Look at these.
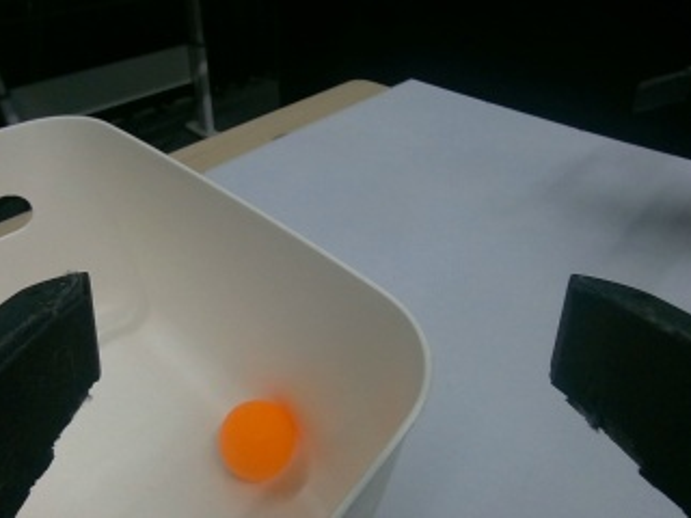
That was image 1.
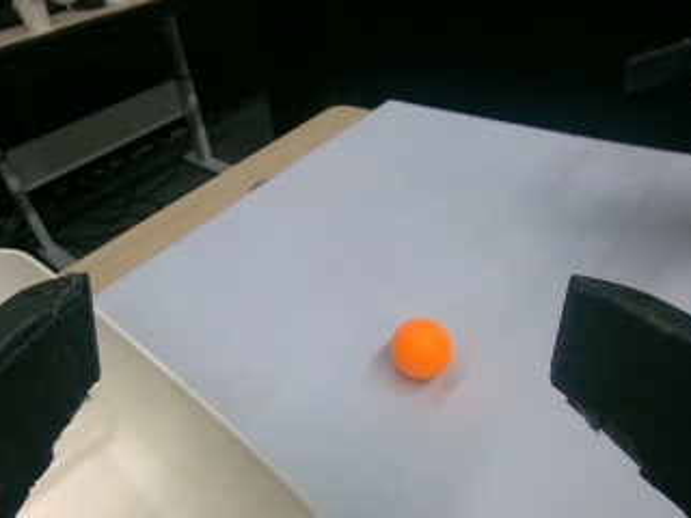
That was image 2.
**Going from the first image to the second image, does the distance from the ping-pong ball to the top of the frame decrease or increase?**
decrease

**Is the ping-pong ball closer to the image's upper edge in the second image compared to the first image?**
yes

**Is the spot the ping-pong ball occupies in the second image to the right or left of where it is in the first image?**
right

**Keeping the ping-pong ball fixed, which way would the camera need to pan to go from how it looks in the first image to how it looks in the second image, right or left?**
left

